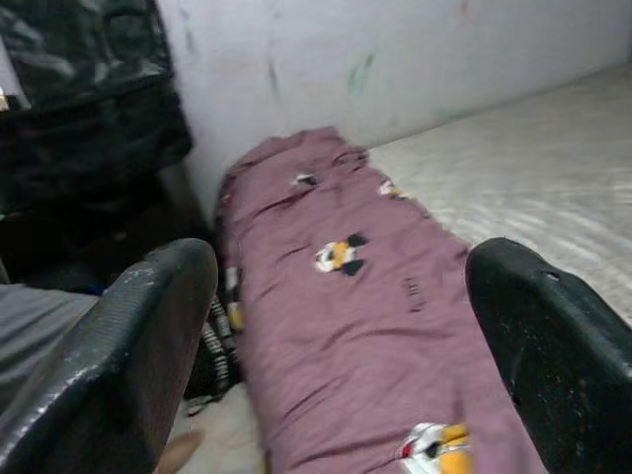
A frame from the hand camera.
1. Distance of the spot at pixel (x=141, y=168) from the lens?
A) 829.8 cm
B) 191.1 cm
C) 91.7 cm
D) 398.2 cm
C)
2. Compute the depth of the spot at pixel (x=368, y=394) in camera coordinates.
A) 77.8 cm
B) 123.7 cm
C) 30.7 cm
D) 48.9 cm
D)
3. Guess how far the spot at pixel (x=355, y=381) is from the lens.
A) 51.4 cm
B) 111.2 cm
A)
